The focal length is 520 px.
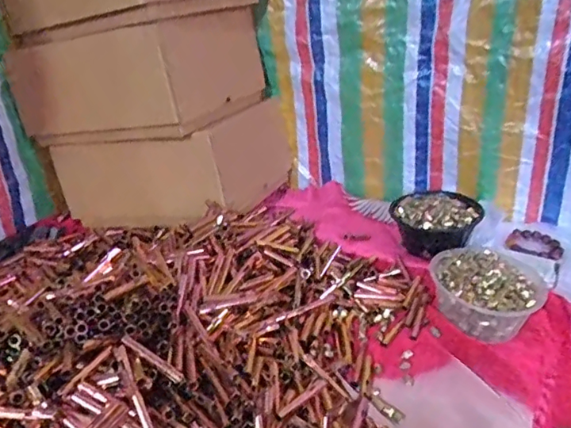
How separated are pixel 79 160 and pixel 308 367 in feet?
2.275

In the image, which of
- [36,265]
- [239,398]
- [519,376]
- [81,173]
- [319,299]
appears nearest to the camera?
[239,398]

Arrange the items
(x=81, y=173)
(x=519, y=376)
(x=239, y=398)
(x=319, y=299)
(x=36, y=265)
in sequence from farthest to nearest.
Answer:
(x=81, y=173), (x=36, y=265), (x=319, y=299), (x=519, y=376), (x=239, y=398)

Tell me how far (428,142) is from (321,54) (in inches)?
10.95

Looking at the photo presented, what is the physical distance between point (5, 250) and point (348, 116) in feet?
2.535

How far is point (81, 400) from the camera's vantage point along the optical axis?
54.9 cm

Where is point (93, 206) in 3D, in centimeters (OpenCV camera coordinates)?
(-42.0, -1.7, 114.8)

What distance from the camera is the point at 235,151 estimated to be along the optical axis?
1.109 metres

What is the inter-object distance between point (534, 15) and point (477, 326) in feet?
1.834

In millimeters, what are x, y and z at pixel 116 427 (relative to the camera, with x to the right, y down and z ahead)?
(-174, 221, 540)

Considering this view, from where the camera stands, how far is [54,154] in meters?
1.111

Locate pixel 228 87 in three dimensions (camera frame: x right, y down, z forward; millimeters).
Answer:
(-111, -249, 1029)

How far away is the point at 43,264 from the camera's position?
3.198 ft

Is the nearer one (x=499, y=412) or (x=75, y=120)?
(x=499, y=412)

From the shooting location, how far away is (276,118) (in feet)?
3.824

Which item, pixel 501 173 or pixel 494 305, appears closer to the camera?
pixel 494 305

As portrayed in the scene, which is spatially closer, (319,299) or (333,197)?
(319,299)

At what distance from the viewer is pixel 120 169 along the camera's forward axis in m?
1.079

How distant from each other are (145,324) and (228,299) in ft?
0.450

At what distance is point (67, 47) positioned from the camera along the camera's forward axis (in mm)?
955

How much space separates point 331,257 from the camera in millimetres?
865

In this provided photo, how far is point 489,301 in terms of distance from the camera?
731 mm

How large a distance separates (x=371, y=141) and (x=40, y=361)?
793 millimetres
